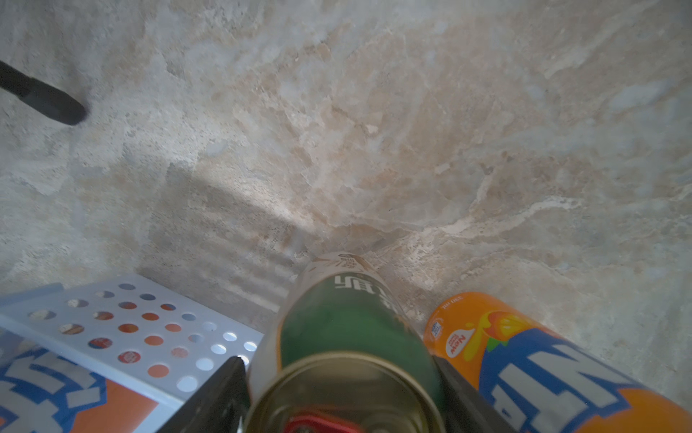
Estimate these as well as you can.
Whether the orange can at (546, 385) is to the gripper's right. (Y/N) Y
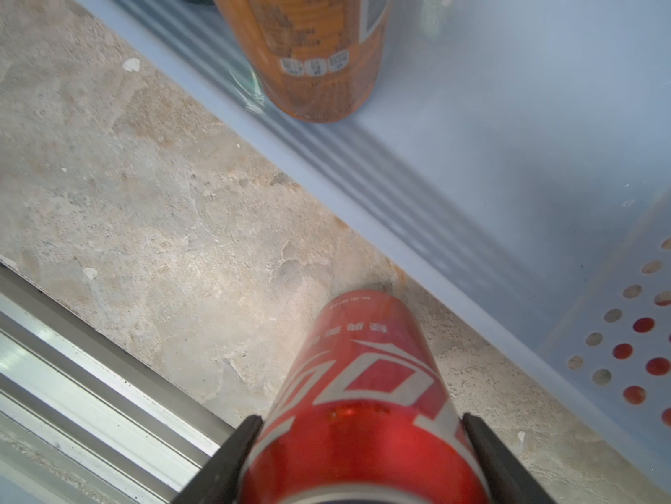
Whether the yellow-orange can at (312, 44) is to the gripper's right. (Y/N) N
